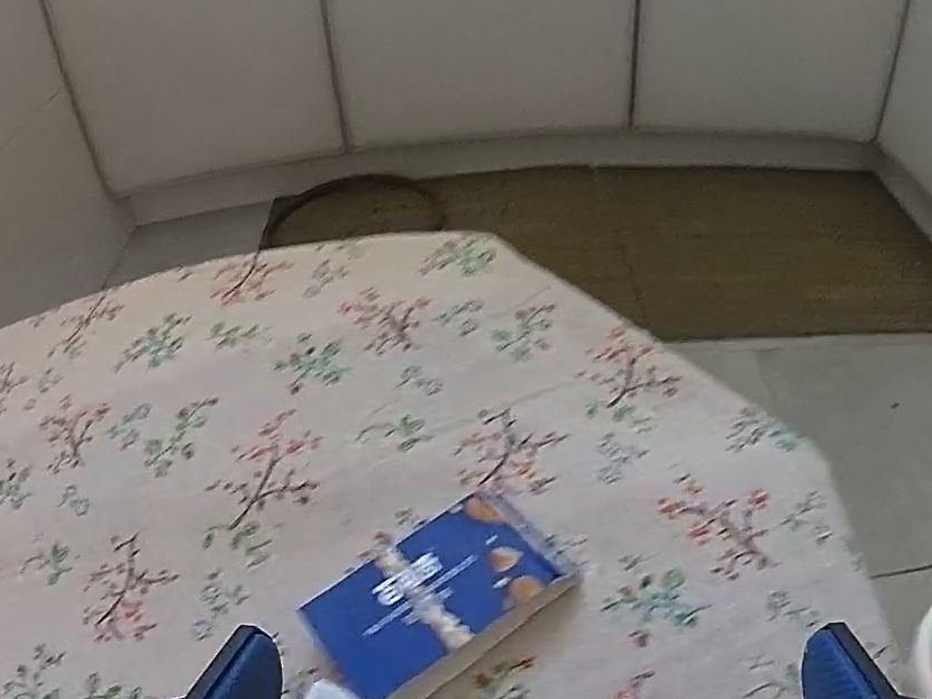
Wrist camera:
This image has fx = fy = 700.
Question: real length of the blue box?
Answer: 9.8 centimetres

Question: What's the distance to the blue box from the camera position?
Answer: 26.8 centimetres

